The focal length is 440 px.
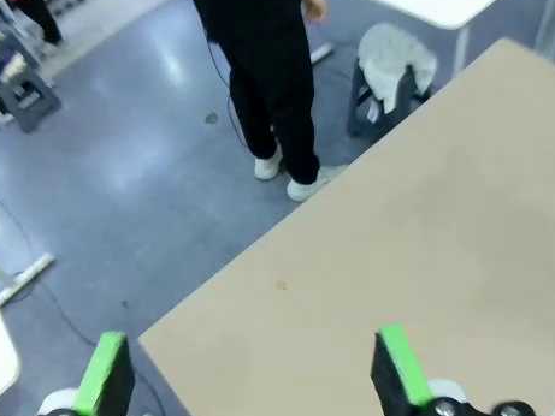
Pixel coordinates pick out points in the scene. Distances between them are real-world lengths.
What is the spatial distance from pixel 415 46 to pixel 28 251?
213.6 cm

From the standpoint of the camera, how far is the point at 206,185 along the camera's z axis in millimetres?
2084

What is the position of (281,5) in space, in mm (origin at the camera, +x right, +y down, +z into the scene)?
(15, -551, 1103)

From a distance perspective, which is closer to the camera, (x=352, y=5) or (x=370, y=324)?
(x=370, y=324)

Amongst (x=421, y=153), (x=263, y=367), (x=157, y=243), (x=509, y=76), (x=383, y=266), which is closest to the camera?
(x=263, y=367)

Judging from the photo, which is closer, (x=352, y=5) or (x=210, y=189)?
(x=210, y=189)

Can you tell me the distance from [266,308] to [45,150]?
2359 millimetres

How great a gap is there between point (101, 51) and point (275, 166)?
2.027 m

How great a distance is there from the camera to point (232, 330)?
72.3 cm

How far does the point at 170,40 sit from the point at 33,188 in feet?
4.733

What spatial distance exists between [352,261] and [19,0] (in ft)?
11.455

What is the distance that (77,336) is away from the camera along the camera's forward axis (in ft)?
5.682

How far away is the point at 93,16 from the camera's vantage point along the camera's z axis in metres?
3.539

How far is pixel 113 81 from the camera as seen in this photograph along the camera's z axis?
278.9 cm

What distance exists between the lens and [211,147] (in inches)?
88.01

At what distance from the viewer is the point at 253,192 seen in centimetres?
201.8

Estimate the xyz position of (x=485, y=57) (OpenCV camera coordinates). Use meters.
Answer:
(0.553, -0.399, 1.021)

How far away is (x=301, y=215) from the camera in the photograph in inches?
32.70

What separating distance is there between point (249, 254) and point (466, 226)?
0.407 m

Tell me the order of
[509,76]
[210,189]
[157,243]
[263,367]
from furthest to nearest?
[210,189] → [157,243] → [509,76] → [263,367]

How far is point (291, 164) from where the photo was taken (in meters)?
1.749

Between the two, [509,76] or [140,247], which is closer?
[509,76]

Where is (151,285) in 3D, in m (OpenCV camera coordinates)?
(-0.547, 0.336, 1.825)
